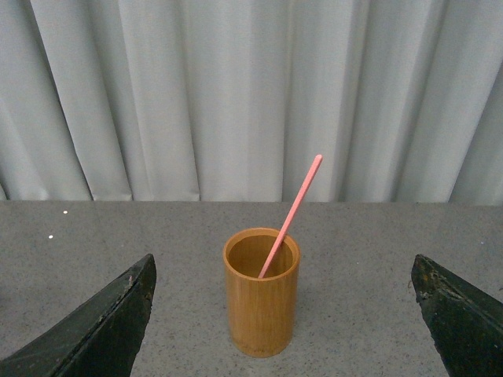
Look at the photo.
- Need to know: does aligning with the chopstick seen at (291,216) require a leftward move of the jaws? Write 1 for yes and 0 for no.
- 0
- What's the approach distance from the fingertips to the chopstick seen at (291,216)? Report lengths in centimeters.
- About 20.4 centimeters.
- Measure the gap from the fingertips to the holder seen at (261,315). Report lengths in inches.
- approx 9.5 inches
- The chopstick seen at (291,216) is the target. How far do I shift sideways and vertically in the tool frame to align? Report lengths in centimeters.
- 3.4 centimeters to the right / 12.2 centimeters down.
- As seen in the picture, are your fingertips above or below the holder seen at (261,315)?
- Above.
